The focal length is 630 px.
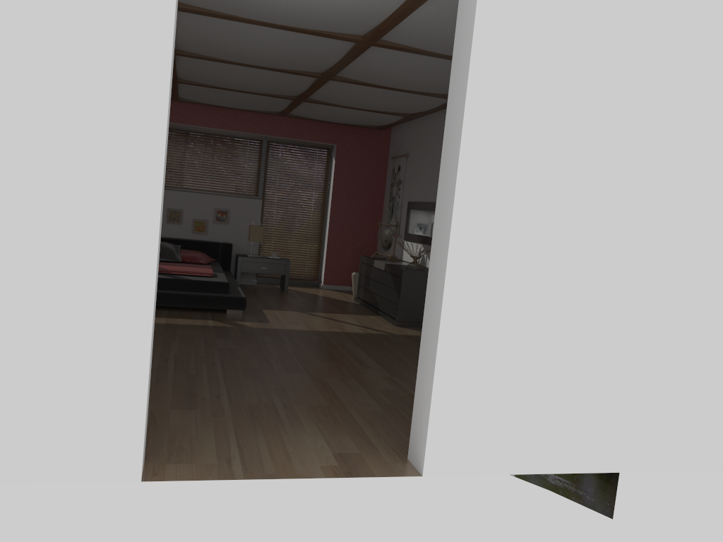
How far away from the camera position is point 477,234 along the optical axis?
276 cm

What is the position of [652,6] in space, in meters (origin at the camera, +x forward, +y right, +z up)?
(2.86, 1.33, 1.21)

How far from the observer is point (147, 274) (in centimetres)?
240

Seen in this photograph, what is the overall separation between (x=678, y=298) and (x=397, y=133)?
248 inches

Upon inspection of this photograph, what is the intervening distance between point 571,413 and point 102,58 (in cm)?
254

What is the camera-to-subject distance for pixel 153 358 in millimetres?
4370

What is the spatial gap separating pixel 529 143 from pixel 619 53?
608 millimetres

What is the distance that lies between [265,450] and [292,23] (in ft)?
9.12

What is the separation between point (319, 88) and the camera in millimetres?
6339

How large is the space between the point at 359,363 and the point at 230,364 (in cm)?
99

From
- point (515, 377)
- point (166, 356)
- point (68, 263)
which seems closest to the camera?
point (68, 263)

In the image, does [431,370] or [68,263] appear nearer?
[68,263]

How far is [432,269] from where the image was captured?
114 inches

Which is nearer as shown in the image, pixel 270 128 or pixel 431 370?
pixel 431 370

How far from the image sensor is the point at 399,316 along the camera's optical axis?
21.9 ft

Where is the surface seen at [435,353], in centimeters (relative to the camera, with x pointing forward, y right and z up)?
(278, 33, -37)

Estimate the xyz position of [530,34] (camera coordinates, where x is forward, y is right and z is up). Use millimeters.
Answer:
(2713, 733, 1026)

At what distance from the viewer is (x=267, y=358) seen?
4700mm

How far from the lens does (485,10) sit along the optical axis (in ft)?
8.68

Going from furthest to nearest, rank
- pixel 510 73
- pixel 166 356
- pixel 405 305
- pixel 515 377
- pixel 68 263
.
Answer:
1. pixel 405 305
2. pixel 166 356
3. pixel 515 377
4. pixel 510 73
5. pixel 68 263

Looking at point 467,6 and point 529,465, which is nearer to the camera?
point 467,6

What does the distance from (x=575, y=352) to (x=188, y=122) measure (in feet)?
22.5

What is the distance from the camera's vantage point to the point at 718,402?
10.6 feet
